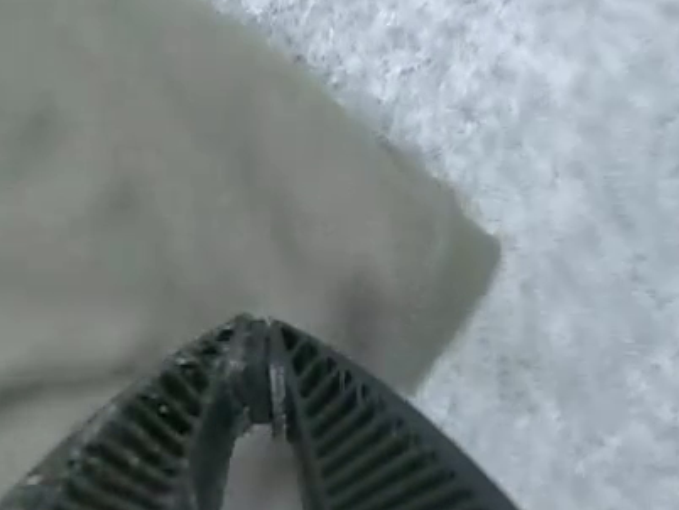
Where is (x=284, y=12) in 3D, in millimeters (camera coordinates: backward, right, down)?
(-173, -12, -55)

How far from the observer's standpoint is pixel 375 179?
18.0 centimetres

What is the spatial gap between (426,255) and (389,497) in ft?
0.317

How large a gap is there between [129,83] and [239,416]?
83 millimetres

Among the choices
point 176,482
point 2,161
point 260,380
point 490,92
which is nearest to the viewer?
point 176,482

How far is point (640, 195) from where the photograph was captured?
0.206 m

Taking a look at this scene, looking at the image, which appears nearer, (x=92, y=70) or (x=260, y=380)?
(x=260, y=380)

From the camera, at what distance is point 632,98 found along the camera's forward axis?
20.2 cm

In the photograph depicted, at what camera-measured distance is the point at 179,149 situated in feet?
0.558

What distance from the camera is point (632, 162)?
8.05 inches

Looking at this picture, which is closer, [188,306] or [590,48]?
[188,306]

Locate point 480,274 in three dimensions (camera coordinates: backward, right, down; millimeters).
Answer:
(-194, 35, 5)

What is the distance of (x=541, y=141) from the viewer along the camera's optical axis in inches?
7.71

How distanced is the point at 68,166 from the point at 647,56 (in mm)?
146

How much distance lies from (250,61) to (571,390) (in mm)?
119

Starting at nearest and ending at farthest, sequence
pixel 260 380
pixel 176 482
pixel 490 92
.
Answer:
1. pixel 176 482
2. pixel 260 380
3. pixel 490 92

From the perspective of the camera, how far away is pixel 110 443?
9.9 cm

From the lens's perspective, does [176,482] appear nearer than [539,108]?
Yes

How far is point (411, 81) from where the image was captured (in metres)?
0.184

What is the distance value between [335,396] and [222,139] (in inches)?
3.08

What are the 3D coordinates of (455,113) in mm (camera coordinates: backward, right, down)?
(-188, 28, -34)

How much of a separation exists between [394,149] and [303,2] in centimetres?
4.0

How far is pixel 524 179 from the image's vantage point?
7.71 inches
